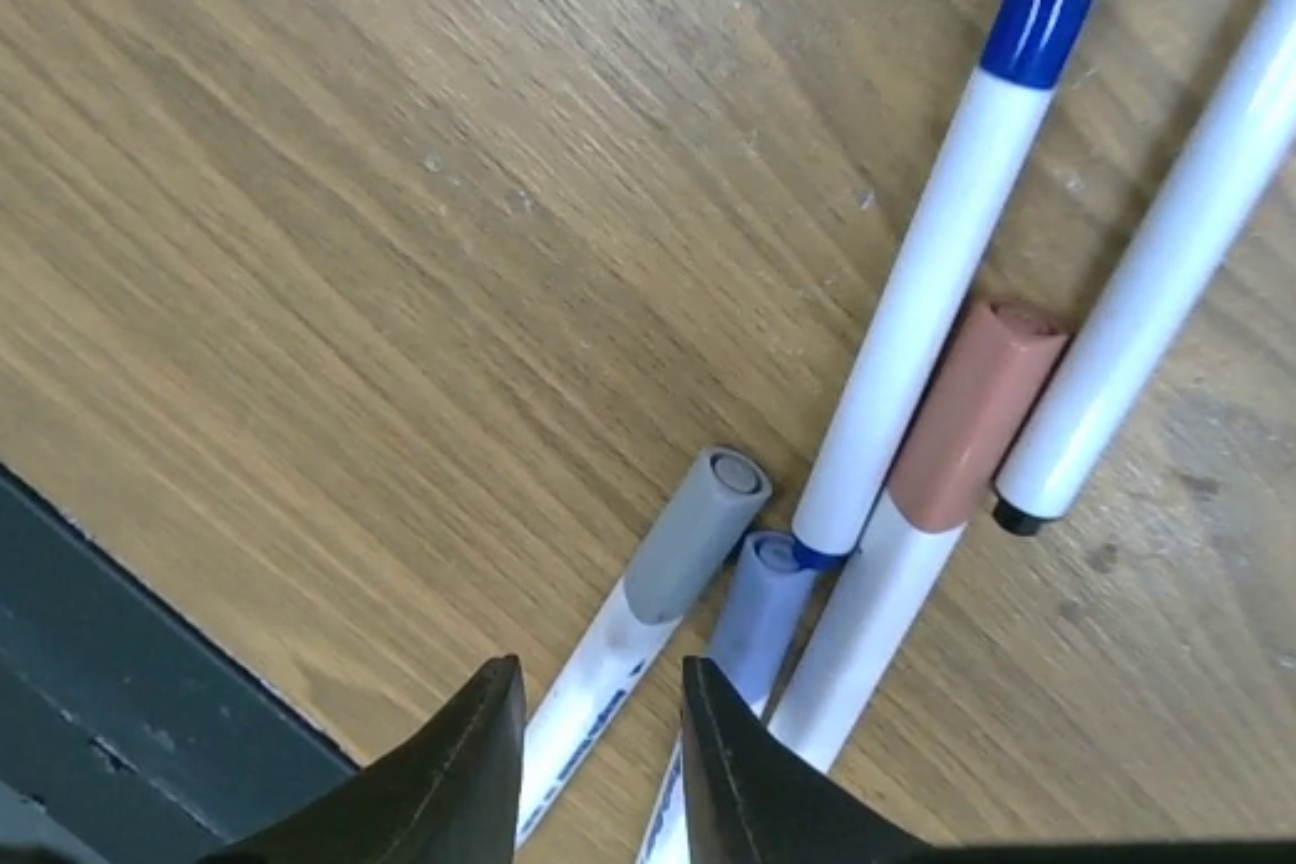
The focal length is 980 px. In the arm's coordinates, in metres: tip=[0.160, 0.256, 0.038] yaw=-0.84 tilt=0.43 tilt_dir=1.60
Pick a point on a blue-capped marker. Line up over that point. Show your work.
Blue-capped marker: pixel (949, 224)
Spot straight below the gripper: (634, 618)
Gap right in the image ≈ 0.039 m
Gap up in the image ≈ 0.068 m
Image right, in the arm's axes = (cos(yaw), sin(yaw)) = (cos(-0.84), sin(-0.84)) = (0.667, -0.745)
Image up, in the arm's axes = (-sin(yaw), cos(yaw)) = (0.745, 0.667)
Move = gap right · image right + gap up · image up = 0.039 · (0.667, -0.745) + 0.068 · (0.745, 0.667) = (0.077, 0.016) m
Goal = tip + move = (0.160, 0.256) + (0.077, 0.016) = (0.237, 0.272) m
Length of the move = √(0.077² + 0.016²) = 0.079 m
Lined up before moving (within 0.02 m)? 0.079 ≥ 0.02, so no
